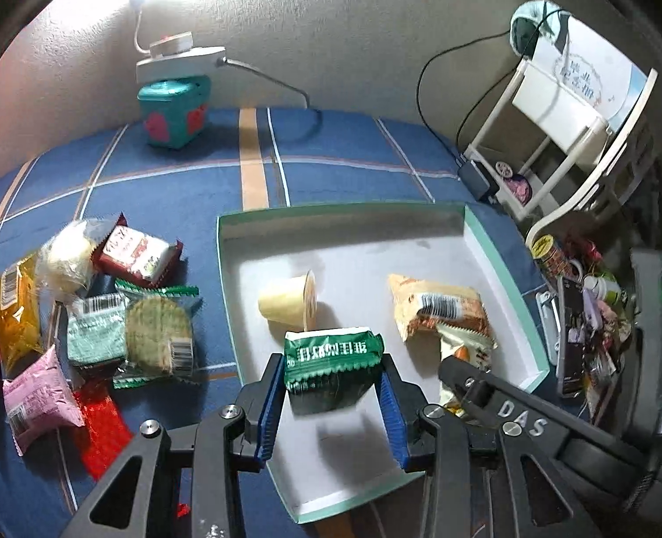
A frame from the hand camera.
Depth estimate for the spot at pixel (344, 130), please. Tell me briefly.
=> Its depth is about 15.2 inches.
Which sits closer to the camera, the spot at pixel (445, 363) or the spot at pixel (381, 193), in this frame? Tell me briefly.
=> The spot at pixel (445, 363) is closer.
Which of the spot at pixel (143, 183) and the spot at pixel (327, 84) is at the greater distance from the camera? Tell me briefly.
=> The spot at pixel (327, 84), by depth.
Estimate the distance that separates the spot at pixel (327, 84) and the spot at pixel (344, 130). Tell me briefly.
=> That's roughly 3.7 inches.
